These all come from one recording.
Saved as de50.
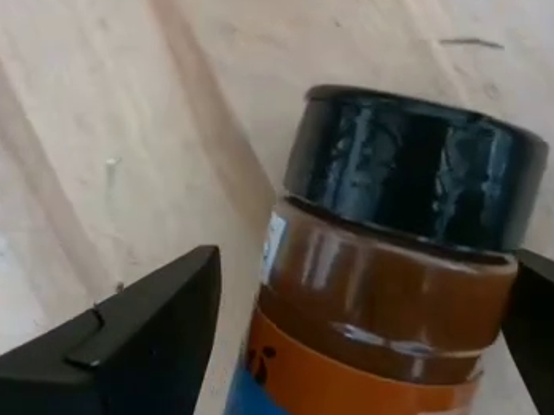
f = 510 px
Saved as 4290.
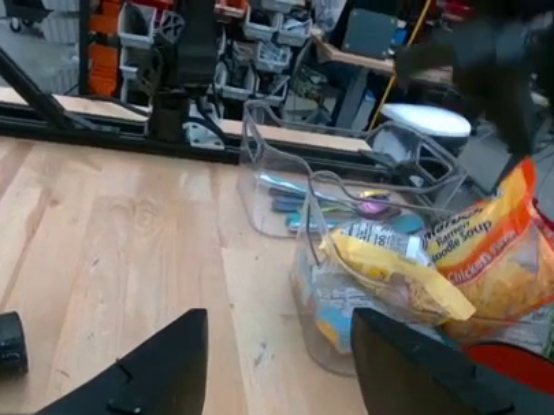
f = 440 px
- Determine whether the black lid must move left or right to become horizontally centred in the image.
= right
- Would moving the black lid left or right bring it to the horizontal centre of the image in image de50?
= left
